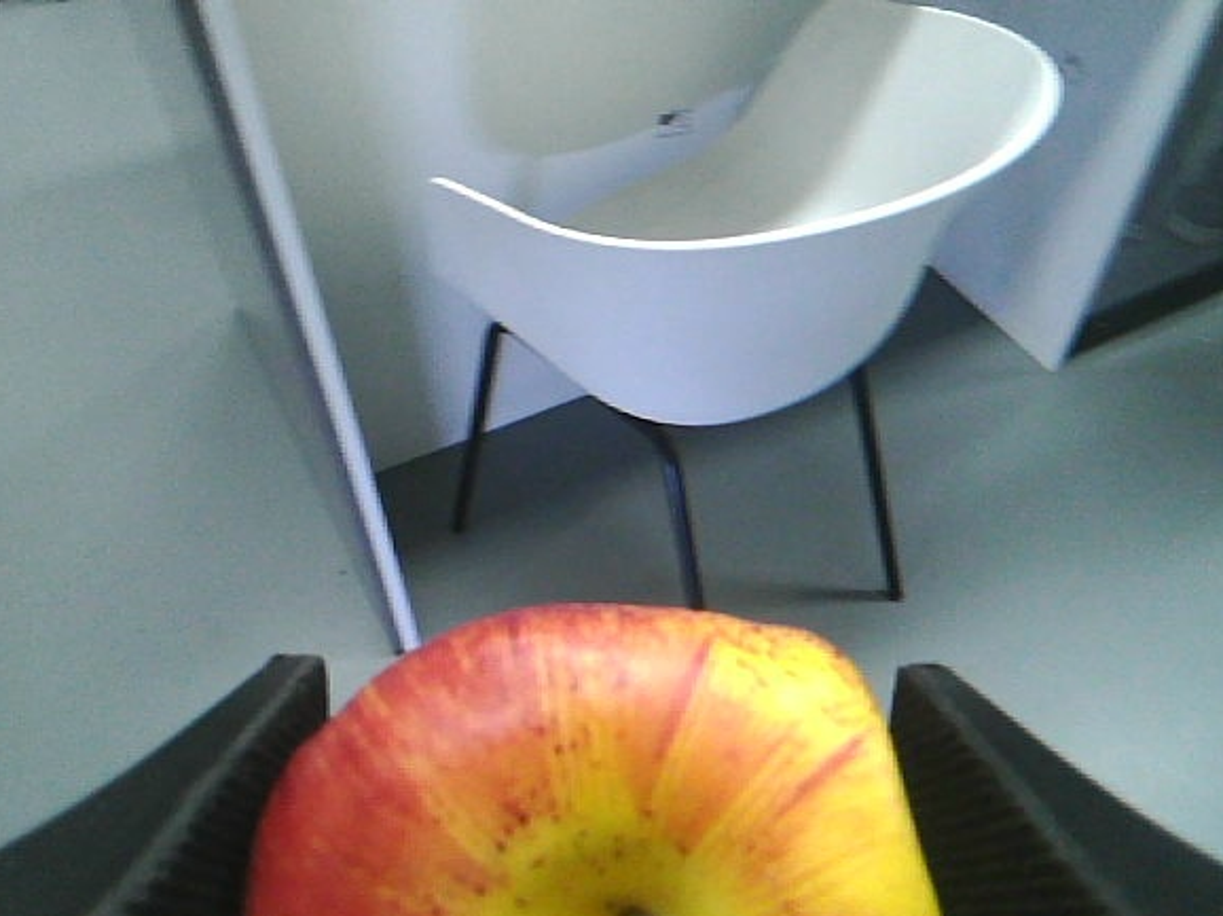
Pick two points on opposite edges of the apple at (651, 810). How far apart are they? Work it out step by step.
Physical span ≈ 6.0 cm
Edge pixels: (269, 810), (908, 810)
Span in the image = 908 - 269 = 639 px
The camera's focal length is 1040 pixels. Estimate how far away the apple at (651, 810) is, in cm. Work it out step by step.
Distance = focal length × physical span / span in the image = 1040 × 6.0 / 639 = 9.8 cm
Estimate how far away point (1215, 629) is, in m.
1.437
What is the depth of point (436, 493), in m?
1.595
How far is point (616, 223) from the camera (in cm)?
138.1
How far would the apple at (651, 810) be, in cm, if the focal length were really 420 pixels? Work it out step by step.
Distance = focal length × physical span / span in the image = 420 × 6.0 / 639 = 3.9 cm
